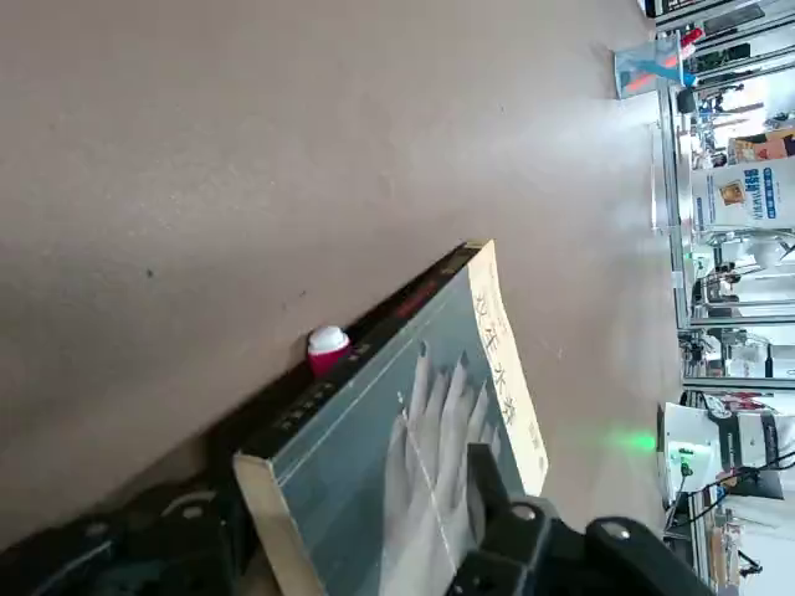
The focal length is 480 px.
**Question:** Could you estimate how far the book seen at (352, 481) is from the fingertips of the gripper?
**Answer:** About 0.6 in.

